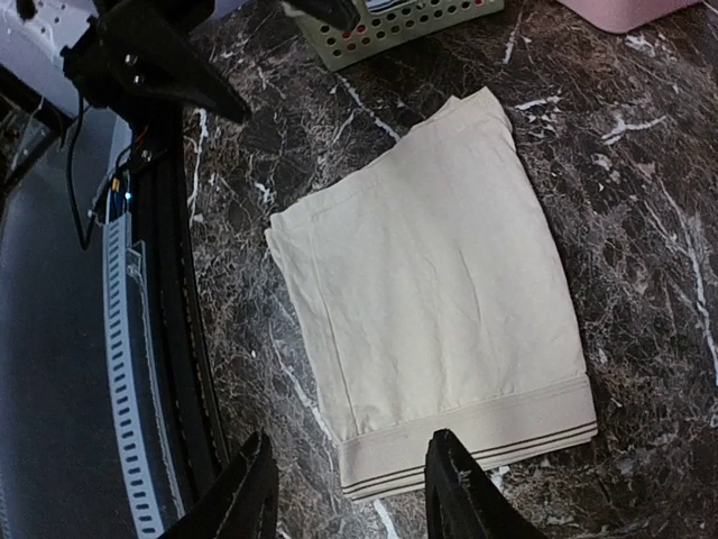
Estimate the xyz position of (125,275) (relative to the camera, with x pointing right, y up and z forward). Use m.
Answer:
(-0.226, -0.006, 0.344)

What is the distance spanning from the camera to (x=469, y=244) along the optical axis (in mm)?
241

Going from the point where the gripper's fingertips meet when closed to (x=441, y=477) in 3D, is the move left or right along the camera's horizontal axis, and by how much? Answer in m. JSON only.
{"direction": "right", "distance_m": 0.020}

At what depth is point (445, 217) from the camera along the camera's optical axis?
252mm

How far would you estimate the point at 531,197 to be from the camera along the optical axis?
22.8 centimetres

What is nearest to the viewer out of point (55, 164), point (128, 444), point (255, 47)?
point (128, 444)

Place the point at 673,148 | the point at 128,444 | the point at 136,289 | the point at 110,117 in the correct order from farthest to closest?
1. the point at 110,117
2. the point at 136,289
3. the point at 128,444
4. the point at 673,148

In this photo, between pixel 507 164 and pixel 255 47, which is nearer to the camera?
pixel 507 164

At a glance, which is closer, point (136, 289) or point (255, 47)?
point (136, 289)

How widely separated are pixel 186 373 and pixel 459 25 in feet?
1.32

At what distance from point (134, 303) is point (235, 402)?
0.499ft

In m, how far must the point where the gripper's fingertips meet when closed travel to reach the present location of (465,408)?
0.13

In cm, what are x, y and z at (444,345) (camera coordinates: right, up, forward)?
(5.7, -4.5, 22.1)

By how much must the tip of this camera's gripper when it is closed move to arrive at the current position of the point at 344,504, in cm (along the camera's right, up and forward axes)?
(-0.2, -9.6, 11.8)

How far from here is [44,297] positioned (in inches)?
15.82

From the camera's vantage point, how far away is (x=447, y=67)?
11.76 inches

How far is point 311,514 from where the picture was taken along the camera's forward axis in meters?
0.22

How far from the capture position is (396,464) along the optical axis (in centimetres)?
21.0

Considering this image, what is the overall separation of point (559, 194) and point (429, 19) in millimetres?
206

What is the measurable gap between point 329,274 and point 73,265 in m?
0.35

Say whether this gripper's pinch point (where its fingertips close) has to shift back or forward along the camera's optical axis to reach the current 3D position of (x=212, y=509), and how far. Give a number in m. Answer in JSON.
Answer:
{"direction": "back", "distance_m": 0.032}

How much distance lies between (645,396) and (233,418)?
0.28m

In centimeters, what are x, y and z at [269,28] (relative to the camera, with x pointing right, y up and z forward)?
(-10.0, 30.7, 41.8)

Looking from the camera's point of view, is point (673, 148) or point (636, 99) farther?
point (636, 99)

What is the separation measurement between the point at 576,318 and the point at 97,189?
1.758 feet

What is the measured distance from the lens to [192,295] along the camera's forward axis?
0.31m

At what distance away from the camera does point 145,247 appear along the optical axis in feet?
1.15
